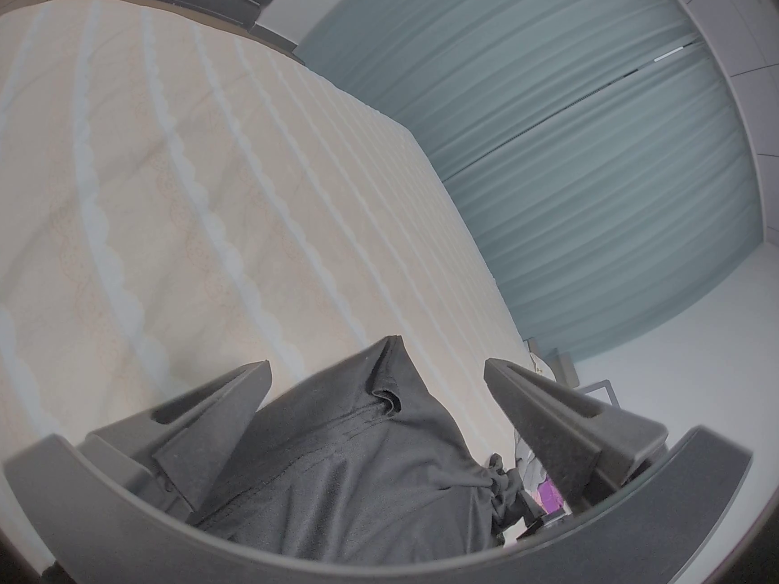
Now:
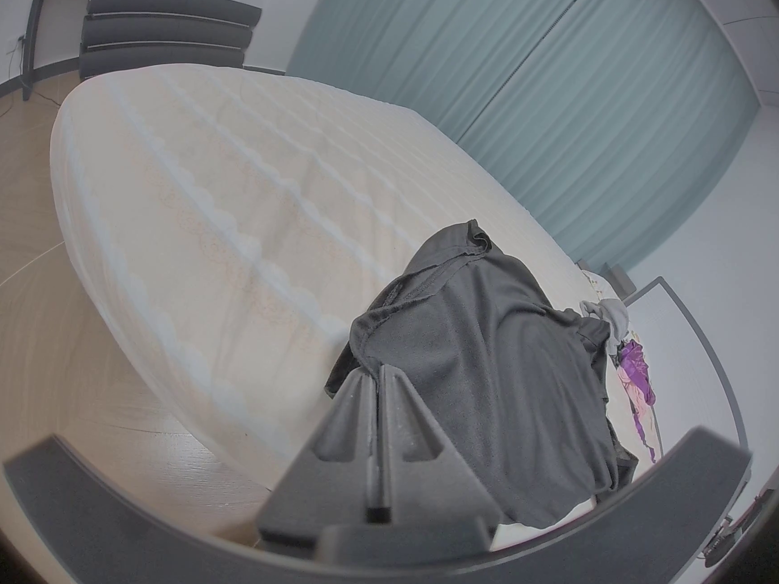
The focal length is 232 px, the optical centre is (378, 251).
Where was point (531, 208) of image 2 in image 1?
[500, 272]
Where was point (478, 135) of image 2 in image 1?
[470, 180]
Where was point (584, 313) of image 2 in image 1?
[520, 433]
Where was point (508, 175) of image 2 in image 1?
[487, 231]
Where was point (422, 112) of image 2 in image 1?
[419, 136]
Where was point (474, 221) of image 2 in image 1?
[394, 351]
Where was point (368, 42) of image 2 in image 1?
[390, 44]
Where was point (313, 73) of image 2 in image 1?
[323, 57]
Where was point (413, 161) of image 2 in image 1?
[345, 206]
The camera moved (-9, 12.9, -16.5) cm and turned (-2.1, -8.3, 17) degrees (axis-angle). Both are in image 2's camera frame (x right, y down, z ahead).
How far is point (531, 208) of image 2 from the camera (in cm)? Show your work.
Match in image 1: (500, 272)
Lens distortion: too large to triangulate
Depth ~ 145.9 cm
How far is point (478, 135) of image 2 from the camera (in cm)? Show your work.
Match in image 1: (470, 180)
Lens distortion: too large to triangulate
Depth ~ 140.4 cm
